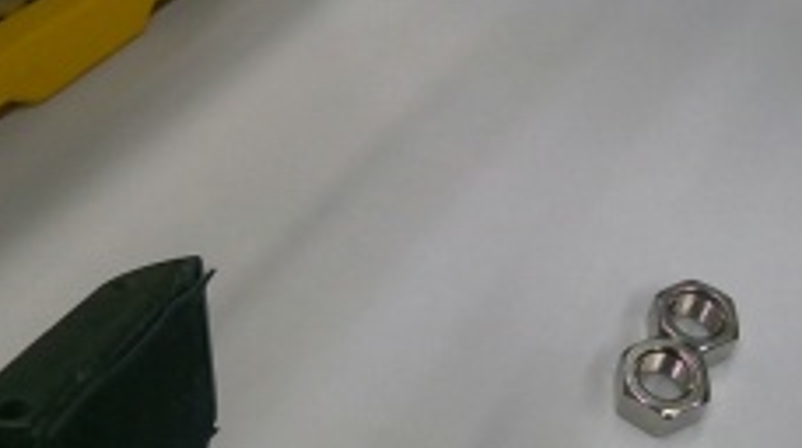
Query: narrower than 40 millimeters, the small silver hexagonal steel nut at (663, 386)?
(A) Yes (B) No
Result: A
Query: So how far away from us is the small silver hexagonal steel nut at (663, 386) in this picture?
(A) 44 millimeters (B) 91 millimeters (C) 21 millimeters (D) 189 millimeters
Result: D
